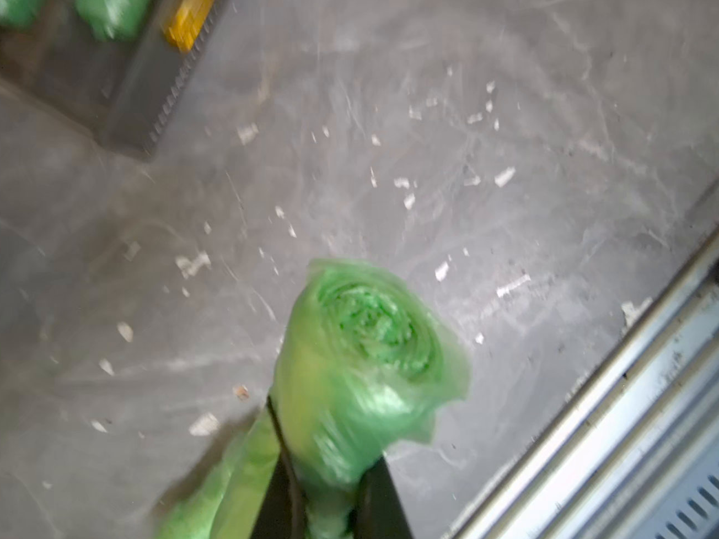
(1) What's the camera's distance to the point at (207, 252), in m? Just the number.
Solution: 0.266
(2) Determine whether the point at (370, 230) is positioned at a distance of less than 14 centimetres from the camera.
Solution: no
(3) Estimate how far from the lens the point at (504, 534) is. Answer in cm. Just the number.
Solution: 30.4
